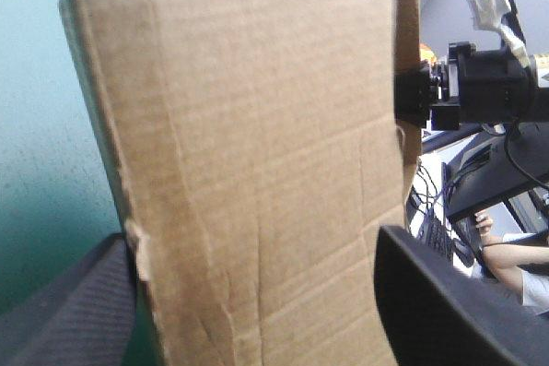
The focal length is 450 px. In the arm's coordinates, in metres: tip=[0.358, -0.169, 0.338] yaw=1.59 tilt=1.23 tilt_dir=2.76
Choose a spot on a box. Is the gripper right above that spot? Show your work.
Box: at (237, 76)
Where the gripper would land: (211, 280)
Offset right in the picture ≈ -0.024 m (as if seen from straight overhead; perspective puts the point's pixel right of the landing spot)
Offset up in the picture ≈ 0.041 m
Picture right, in the arm's axes = (cos(yaw), sin(yaw)) = (cos(1.59), sin(1.59)) = (-0.019, 1.000)
Picture up, in the arm's axes = (-sin(yaw), cos(yaw)) = (-1.000, -0.019)
Move = offset right × picture right + offset up × picture up = -0.024 × (-0.019, 1.000) + 0.041 × (-1.000, -0.019) = (-0.041, -0.025) m
Target = tip + move = (0.358, -0.169) + (-0.041, -0.025) = (0.317, -0.194) m
Length of the move = √((-0.041)² + (-0.025)²) = 0.048 m
Lined up (within 0.02 m)? 0.048 ≥ 0.02, so no
